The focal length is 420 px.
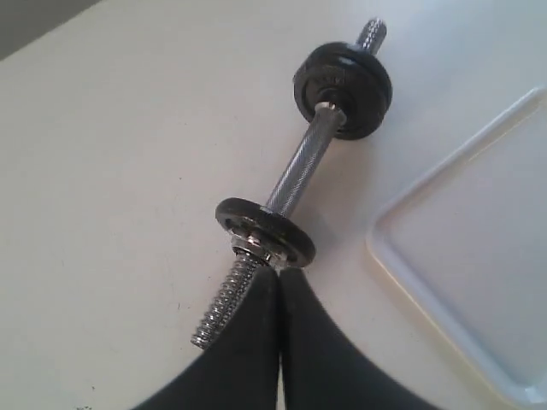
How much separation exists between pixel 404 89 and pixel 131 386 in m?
0.396

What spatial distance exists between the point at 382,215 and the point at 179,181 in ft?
0.692

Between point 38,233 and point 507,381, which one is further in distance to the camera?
point 38,233

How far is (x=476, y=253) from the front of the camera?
373mm

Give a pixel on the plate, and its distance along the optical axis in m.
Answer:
(363,65), 0.368 m

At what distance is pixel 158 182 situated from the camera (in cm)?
45.0

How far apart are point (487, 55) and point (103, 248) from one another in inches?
17.95

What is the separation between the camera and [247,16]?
0.536 metres

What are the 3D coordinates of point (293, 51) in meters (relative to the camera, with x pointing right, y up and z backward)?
(0.026, 0.160, -0.502)

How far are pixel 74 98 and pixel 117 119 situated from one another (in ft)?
0.225

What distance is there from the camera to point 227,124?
471mm

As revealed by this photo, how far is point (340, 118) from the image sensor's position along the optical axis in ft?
1.314

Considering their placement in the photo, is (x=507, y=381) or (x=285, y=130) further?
(x=285, y=130)

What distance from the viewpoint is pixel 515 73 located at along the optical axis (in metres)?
0.452

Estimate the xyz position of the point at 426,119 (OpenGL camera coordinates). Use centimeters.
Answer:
(16.1, 7.0, -44.3)

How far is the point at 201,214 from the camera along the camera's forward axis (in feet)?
1.404

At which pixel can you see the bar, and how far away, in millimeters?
(300, 166), 369 millimeters

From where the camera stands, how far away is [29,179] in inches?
18.57
